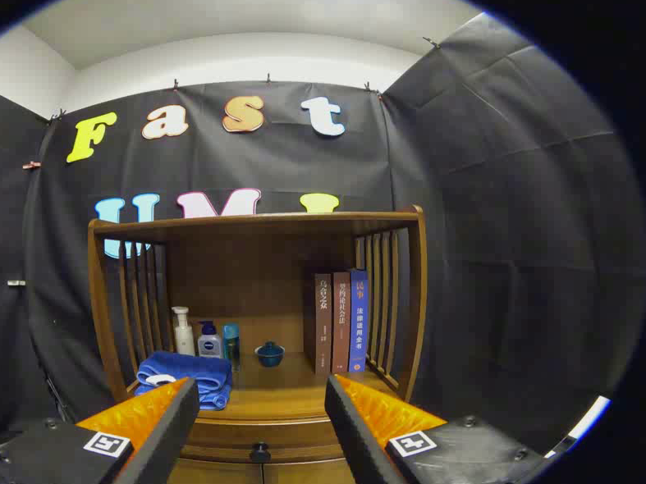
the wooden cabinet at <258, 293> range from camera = 81.1 cm
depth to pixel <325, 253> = 87.2 cm
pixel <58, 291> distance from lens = 86.6 cm
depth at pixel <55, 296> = 84.9 cm
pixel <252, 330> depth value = 79.0 cm
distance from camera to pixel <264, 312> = 80.7 cm
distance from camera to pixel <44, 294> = 81.3 cm
